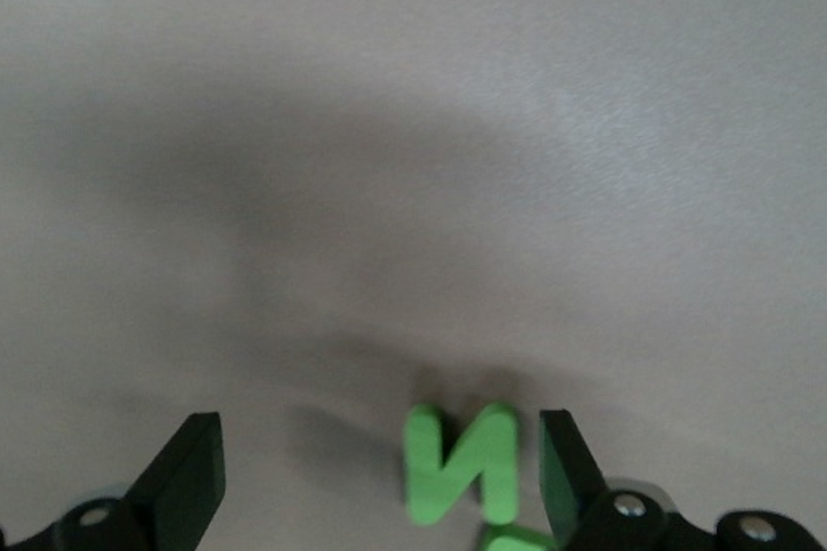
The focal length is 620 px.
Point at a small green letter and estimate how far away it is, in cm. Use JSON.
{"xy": [438, 479], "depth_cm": 16.4}
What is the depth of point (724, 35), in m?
0.16
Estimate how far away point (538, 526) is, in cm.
17.2
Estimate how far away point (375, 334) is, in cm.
16.8
